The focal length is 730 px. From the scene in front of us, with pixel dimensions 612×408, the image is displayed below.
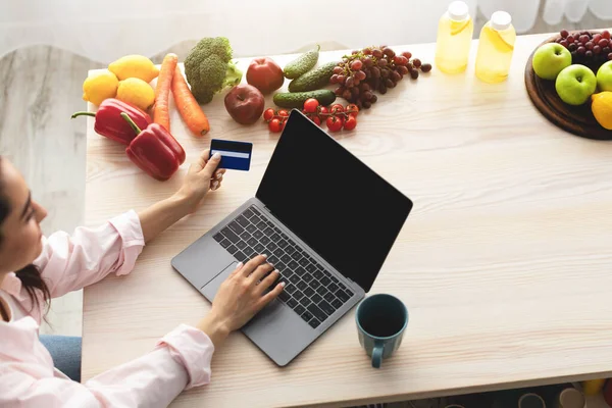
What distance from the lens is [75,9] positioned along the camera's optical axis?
2.35 meters

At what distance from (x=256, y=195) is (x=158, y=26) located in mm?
1228

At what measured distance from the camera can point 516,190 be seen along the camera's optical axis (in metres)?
1.41

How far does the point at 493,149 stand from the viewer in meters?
1.47

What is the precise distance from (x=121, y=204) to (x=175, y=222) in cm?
11

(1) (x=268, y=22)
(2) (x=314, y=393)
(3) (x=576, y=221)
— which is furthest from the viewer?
(1) (x=268, y=22)

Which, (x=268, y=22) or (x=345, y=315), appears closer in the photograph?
(x=345, y=315)

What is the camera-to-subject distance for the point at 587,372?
1158 mm

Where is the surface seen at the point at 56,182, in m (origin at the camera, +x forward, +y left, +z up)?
(2.36, 0.80, 0.07)

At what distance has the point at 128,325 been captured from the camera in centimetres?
122

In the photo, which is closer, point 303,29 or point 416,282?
point 416,282

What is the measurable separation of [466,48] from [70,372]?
1054 millimetres

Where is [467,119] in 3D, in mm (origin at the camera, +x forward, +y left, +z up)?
(1525, -336, 175)

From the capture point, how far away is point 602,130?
148 cm

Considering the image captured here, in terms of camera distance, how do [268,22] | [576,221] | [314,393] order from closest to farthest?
[314,393] → [576,221] → [268,22]

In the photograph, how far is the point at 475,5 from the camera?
239cm

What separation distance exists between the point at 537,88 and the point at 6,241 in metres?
1.09

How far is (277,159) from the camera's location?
1323 millimetres

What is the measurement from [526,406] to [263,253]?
605 mm

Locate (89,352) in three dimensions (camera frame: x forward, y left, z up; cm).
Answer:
(119, 35, -24)

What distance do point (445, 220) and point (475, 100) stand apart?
34cm

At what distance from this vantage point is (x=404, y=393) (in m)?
1.15

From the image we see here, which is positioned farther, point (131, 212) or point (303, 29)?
point (303, 29)
